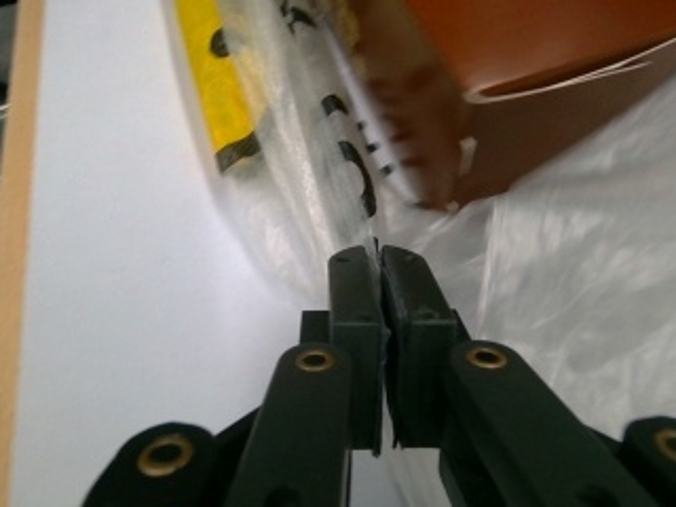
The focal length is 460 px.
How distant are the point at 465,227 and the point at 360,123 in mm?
48

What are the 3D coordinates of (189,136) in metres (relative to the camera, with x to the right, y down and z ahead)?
(-0.050, -0.040, 0.155)

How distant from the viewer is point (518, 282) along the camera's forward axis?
104 millimetres

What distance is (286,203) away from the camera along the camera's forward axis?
11.8 cm

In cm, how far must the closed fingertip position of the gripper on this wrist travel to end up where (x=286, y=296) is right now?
2.1

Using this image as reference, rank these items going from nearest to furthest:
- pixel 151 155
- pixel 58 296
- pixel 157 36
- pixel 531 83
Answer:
pixel 531 83 < pixel 58 296 < pixel 151 155 < pixel 157 36

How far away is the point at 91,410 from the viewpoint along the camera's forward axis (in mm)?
115

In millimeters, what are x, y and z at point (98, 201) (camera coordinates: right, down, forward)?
(-77, -17, 146)

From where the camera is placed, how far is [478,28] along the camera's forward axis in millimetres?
87

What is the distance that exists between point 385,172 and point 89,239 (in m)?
0.092

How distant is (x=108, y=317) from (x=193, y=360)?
0.029 metres

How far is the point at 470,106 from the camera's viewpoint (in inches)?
3.25

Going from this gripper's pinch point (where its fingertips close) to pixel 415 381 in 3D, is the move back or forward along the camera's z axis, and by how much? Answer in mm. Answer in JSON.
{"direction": "back", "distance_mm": 40}

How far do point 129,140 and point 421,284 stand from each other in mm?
122

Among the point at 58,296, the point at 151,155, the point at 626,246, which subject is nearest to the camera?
the point at 626,246

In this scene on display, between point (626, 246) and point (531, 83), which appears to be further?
point (626, 246)

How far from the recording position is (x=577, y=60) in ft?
0.269

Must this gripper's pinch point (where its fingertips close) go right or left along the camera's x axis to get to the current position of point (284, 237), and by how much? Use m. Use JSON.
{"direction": "left", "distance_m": 0.022}

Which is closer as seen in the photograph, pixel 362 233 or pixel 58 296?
pixel 362 233

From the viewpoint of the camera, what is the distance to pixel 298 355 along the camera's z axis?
0.069m

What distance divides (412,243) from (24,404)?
10.8 centimetres

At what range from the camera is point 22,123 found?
0.173 meters

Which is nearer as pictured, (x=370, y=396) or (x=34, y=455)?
(x=370, y=396)

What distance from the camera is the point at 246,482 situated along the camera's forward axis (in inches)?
1.88

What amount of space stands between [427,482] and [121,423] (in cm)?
7.6

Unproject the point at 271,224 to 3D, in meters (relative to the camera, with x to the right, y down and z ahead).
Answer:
(-0.017, -0.007, 0.118)

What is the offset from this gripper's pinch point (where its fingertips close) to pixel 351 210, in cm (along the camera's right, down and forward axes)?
(-0.5, -1.7, 0.1)
